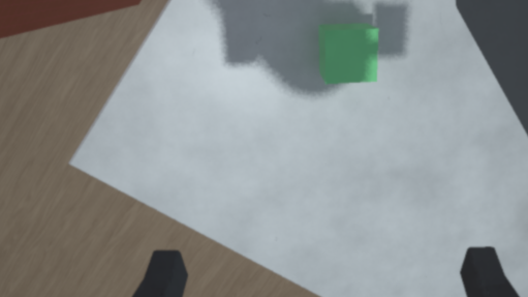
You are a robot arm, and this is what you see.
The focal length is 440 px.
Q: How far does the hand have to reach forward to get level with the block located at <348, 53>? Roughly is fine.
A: 22 centimetres.
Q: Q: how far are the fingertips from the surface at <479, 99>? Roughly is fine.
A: Close to 32 centimetres.
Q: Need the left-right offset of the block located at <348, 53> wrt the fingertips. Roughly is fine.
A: 2 centimetres right.
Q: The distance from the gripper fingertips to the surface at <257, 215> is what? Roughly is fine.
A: roughly 30 centimetres
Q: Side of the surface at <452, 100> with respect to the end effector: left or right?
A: Easy: right.
